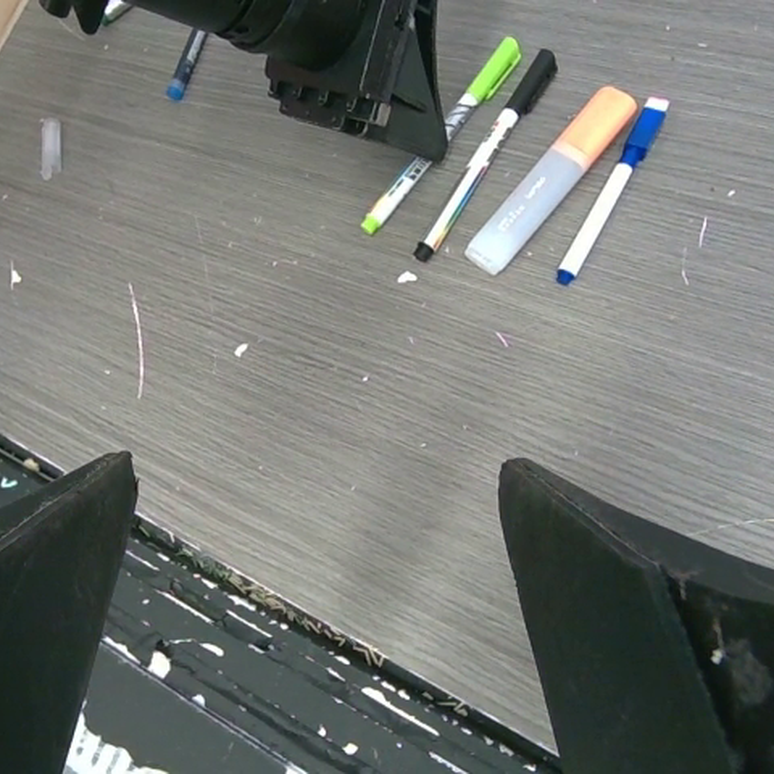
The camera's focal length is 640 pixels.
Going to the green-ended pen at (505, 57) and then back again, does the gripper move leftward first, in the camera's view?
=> no
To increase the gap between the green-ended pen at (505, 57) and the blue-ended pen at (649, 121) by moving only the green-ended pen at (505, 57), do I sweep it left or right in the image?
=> left
